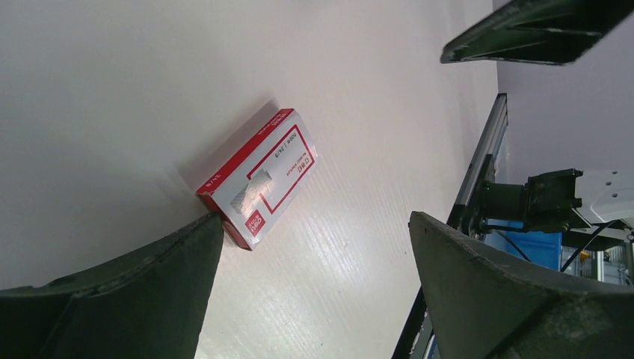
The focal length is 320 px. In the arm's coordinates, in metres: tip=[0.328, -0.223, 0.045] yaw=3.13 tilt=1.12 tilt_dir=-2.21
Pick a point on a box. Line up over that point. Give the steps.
Box: at (250, 191)
Spot straight below the gripper: (274, 213)
Gap right in the picture ~ -0.016 m
Gap up in the picture ~ 0.013 m
Picture right, in the arm's axes = (cos(yaw), sin(yaw)) = (cos(3.13), sin(3.13)) = (-1.000, 0.012)
Picture up, in the arm's axes = (-sin(yaw), cos(yaw)) = (-0.012, -1.000)
Move = gap right * picture right + gap up * picture up = -0.016 * (-1.000, 0.012) + 0.013 * (-0.012, -1.000) = (0.016, -0.013) m
New position = tip + move = (0.328, -0.223) + (0.016, -0.013) = (0.344, -0.236) m
Distance to move = sqrt(0.016**2 + (-0.013)**2) = 0.021 m
Lined up before moving (within 0.02 m)? 0.021 >= 0.02, so no
